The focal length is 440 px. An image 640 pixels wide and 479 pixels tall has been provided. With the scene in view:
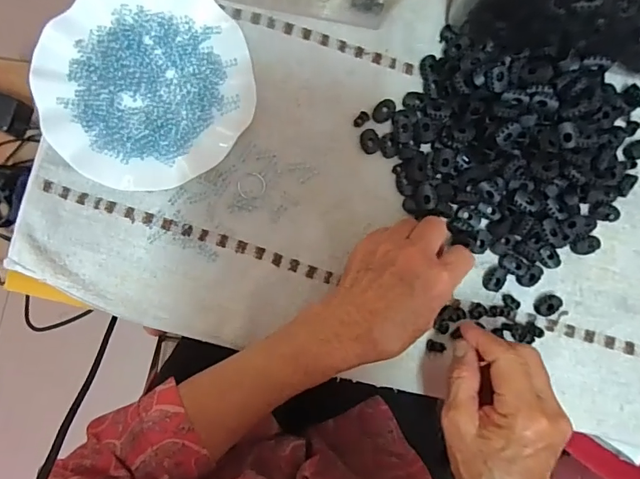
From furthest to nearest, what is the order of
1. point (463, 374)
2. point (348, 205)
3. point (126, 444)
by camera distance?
point (348, 205)
point (463, 374)
point (126, 444)

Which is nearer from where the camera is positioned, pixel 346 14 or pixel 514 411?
pixel 514 411

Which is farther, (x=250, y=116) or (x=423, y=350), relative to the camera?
(x=423, y=350)

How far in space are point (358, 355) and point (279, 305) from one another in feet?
0.31

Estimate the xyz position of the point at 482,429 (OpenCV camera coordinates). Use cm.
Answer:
(10.8, 12.9, 32.5)

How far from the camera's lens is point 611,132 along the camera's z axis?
1.371 feet

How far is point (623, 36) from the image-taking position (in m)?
0.43

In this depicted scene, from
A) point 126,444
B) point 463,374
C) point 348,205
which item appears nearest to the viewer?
point 126,444

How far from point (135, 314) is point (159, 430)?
4.22 inches

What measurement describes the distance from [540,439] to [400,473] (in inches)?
6.91

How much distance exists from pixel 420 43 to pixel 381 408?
13.73 inches

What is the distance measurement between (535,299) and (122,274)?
1.210 feet

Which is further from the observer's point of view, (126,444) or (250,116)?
(250,116)

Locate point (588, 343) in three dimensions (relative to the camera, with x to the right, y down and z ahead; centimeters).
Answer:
(23.4, 9.1, 43.1)

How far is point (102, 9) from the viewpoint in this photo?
0.36 metres

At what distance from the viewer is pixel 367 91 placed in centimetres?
40.9

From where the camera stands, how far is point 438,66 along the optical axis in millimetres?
412

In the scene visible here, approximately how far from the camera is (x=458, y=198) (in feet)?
1.33

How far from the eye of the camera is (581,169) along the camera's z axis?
409mm

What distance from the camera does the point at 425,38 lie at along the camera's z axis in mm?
416

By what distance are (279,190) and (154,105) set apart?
0.14 m

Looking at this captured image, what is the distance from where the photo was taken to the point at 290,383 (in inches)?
12.63

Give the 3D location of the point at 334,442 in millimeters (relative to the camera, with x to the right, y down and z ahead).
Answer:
(12, 201, 452)
